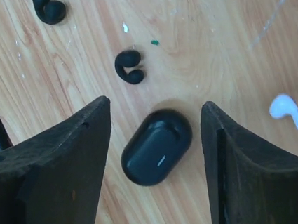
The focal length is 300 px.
The closed black charging case at x=156, y=147 measures 3.8 cm across.
Measured end to end, the closed black charging case at x=156, y=147 is approximately 6.4 cm.
